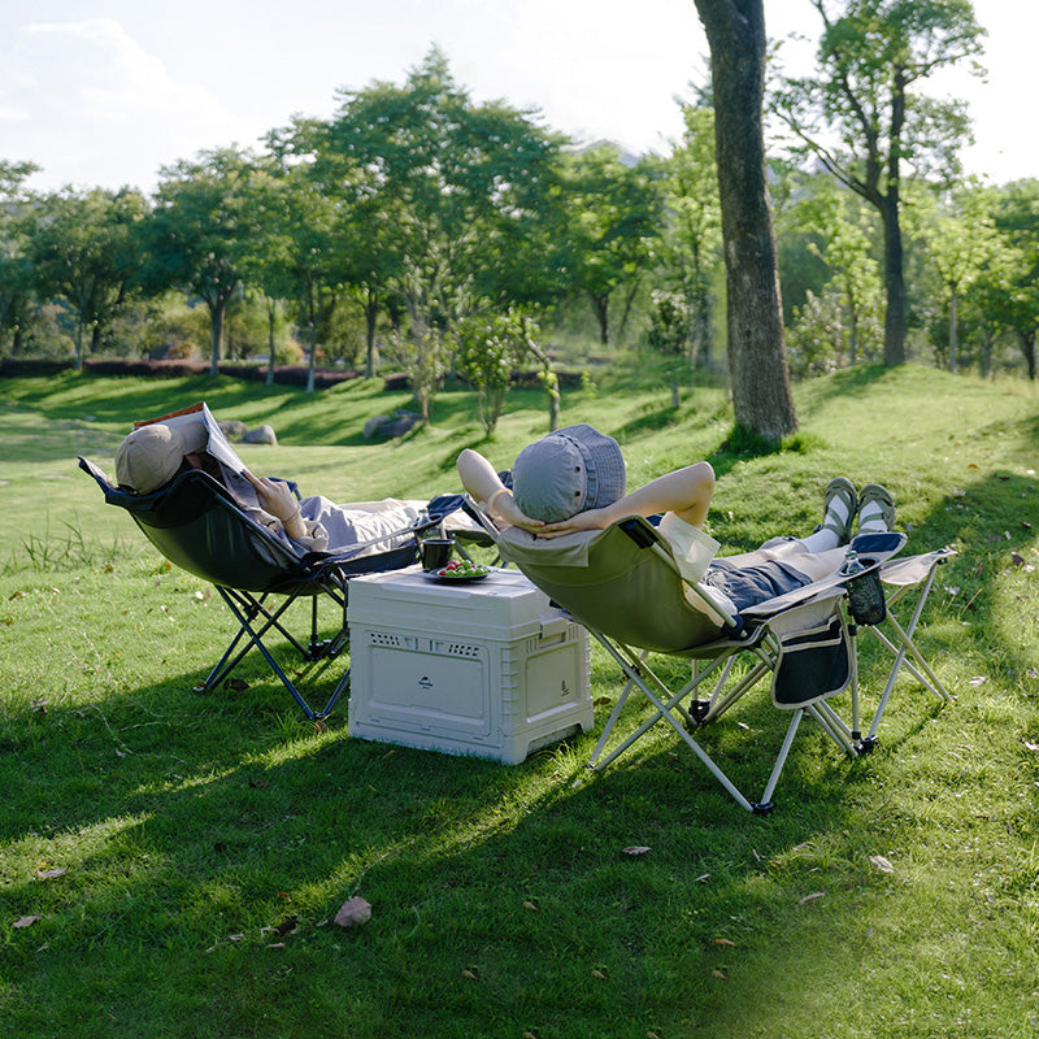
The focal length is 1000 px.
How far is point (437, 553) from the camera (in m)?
3.697
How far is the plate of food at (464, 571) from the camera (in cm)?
350.6
